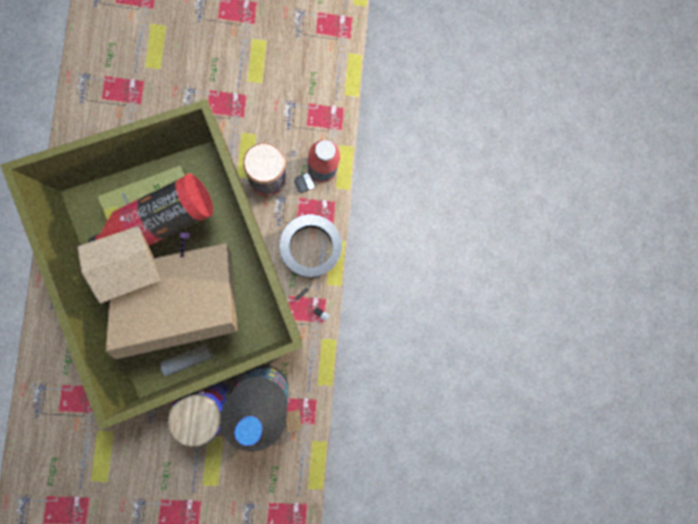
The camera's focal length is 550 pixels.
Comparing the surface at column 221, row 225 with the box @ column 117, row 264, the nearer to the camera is the box @ column 117, row 264.
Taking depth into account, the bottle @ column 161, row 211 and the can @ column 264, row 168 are 17 centimetres apart.
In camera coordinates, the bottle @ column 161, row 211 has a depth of 82 centimetres.
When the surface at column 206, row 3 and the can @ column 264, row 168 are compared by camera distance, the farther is the surface at column 206, row 3.
